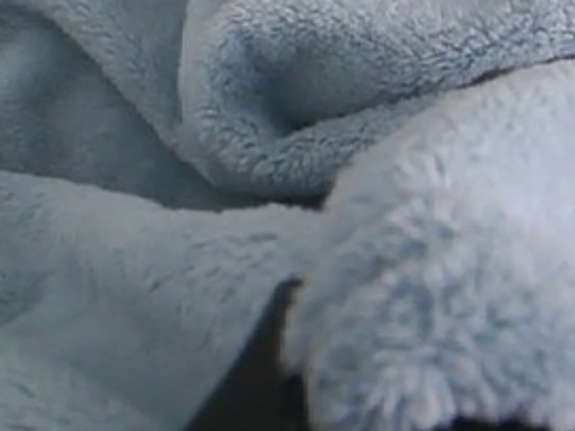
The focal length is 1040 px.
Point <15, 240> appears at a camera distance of 0.243 meters.
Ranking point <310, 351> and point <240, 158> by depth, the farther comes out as point <240, 158>.
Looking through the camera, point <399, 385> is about 0.092 meters away.
